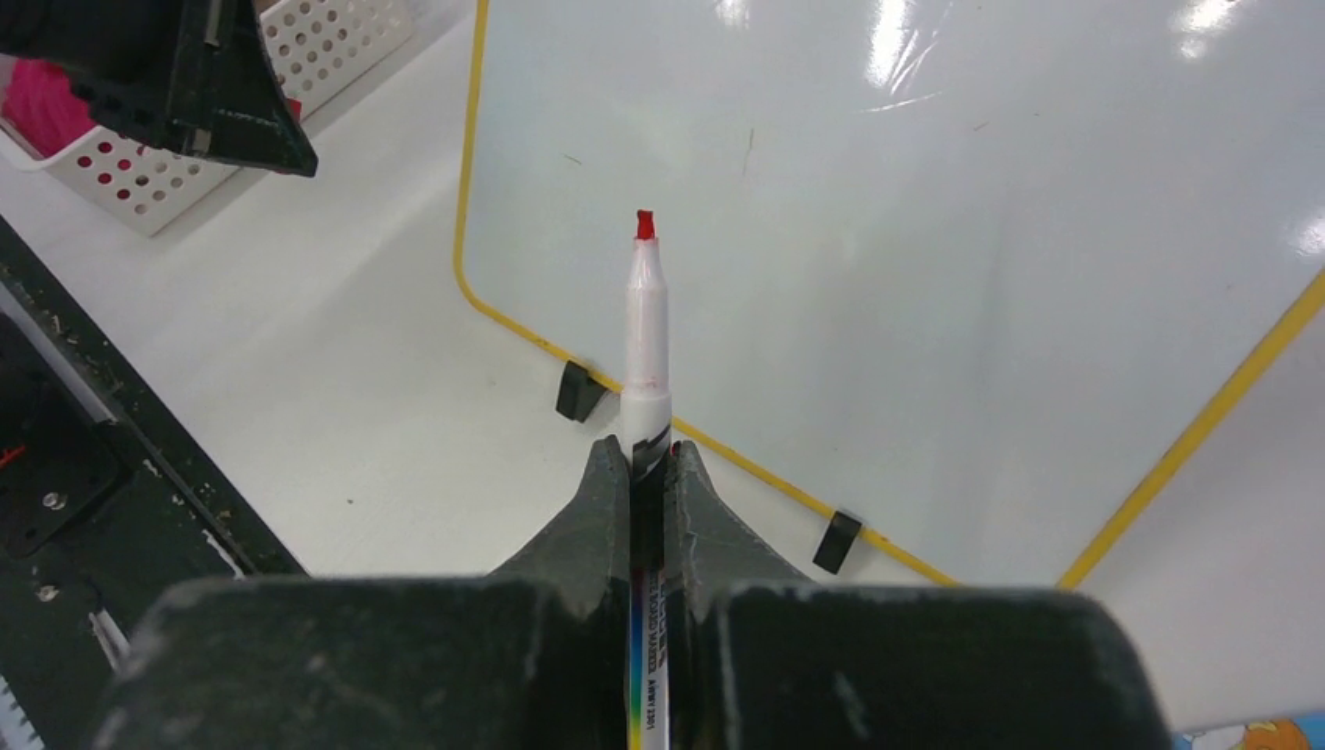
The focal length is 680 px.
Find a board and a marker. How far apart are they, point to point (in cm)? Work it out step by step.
Board: at (982, 194), depth ~ 23.9 cm
Marker: at (646, 389), depth ~ 12.8 cm
Gap in the image plane ~ 13.5 cm
Depth gap = 23.9 - 12.8 = 11.1 cm
Total distance = sqrt(gap in the image plane**2 + depth gap**2) = sqrt(13.5**2 + 11.1**2) = 17.5 cm
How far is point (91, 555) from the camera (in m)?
0.380
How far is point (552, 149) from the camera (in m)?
0.330
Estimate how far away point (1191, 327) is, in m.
0.220
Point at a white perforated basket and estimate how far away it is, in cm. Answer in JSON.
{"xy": [328, 35], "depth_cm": 50.6}
